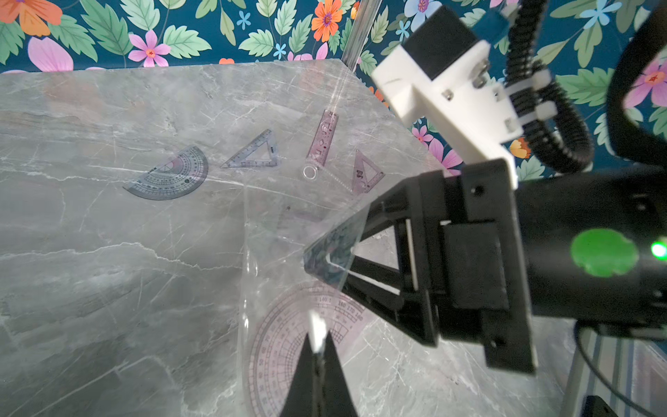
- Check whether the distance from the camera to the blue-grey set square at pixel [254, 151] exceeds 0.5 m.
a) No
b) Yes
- a) No
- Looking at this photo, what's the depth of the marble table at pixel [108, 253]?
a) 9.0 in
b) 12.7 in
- a) 9.0 in
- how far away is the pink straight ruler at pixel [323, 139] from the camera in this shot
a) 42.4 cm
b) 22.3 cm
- a) 42.4 cm
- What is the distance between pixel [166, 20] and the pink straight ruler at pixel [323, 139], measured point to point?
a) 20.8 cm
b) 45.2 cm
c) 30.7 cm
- c) 30.7 cm
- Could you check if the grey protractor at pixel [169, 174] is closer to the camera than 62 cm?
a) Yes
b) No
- a) Yes
